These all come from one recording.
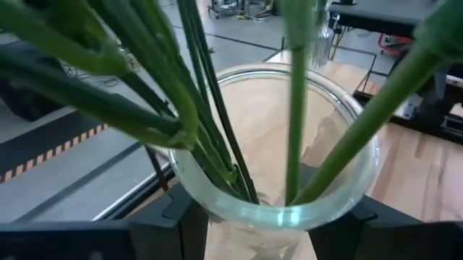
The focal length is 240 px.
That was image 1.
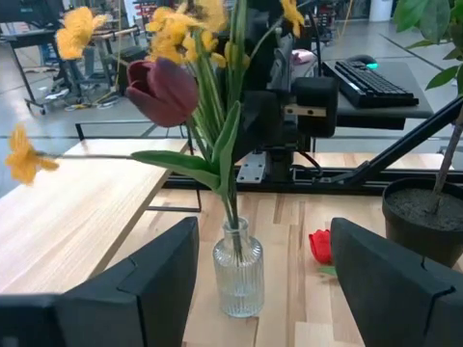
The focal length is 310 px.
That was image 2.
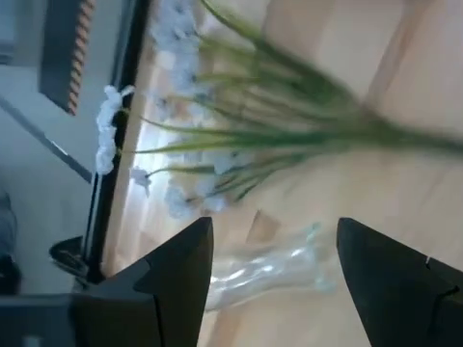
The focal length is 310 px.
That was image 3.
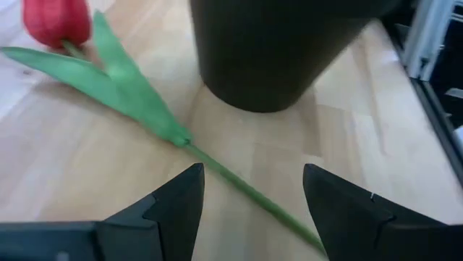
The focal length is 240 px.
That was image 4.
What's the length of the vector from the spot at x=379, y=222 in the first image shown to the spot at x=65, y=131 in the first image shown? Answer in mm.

2526

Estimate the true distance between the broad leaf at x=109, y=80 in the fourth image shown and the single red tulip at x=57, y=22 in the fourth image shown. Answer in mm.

50

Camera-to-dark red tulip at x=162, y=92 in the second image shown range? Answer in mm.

215

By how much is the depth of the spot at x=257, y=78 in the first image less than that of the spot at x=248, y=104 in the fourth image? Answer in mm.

30

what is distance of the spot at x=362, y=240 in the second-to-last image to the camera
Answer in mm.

85

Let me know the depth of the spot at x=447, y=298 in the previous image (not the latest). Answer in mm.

55

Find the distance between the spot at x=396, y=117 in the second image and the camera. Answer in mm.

771

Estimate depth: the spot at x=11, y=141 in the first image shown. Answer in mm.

1981

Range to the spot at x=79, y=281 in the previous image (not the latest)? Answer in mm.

414

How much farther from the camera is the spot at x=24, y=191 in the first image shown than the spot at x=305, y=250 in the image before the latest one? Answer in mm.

1330

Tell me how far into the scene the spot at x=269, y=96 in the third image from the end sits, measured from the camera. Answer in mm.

282

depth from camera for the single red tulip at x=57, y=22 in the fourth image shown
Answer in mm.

137

